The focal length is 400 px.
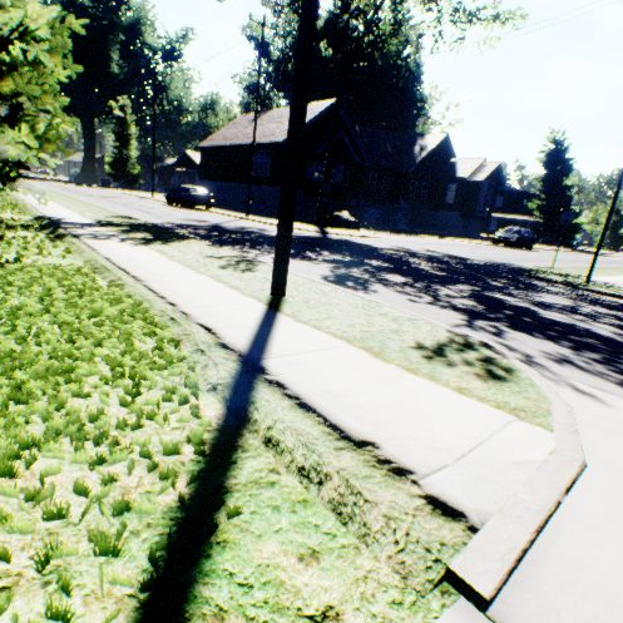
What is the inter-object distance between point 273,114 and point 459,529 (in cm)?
4372

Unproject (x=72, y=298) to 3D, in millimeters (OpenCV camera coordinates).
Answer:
(-2792, -143, 4547)

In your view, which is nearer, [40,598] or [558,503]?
[40,598]

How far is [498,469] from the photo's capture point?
2383 millimetres

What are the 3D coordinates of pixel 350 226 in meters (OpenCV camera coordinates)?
(2.66, -5.93, 28.38)

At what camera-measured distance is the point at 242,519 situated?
72.4 inches

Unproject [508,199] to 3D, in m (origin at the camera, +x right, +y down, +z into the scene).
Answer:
(29.30, -16.61, 61.96)

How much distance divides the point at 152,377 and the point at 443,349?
304cm

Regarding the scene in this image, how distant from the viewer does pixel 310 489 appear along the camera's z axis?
210 centimetres

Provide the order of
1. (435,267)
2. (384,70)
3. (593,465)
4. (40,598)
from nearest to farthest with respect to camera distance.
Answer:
(40,598), (593,465), (435,267), (384,70)

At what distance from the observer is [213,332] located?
398cm

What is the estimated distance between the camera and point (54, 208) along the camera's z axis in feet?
49.5

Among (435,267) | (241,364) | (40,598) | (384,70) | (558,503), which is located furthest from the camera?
(384,70)

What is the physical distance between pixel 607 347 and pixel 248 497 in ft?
19.4

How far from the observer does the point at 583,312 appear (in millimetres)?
8436

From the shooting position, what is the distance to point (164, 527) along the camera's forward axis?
1725 millimetres

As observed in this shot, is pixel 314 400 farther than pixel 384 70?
No

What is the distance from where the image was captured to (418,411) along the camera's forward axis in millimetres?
2946

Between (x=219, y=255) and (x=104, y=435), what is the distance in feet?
23.5

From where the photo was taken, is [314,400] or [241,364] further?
[241,364]

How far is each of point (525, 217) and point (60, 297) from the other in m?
62.7

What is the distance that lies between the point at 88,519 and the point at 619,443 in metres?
3.48

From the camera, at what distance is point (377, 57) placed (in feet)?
160
